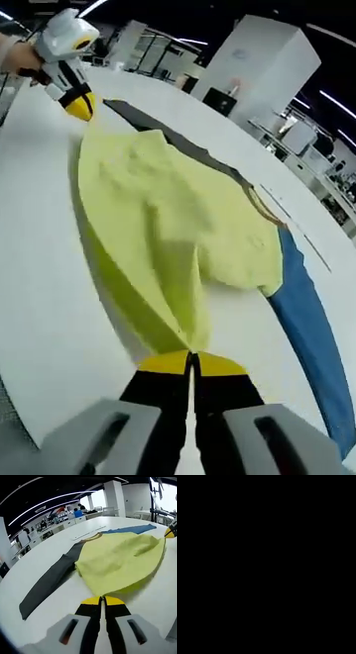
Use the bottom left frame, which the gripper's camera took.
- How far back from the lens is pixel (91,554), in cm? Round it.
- ~28 centimeters
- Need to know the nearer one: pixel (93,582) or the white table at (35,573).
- pixel (93,582)
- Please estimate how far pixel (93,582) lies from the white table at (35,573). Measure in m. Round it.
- ~0.31 meters
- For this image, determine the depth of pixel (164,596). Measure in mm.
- ~97 millimeters
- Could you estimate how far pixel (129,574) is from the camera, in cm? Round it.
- ~17 centimeters
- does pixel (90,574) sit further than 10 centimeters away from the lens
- yes
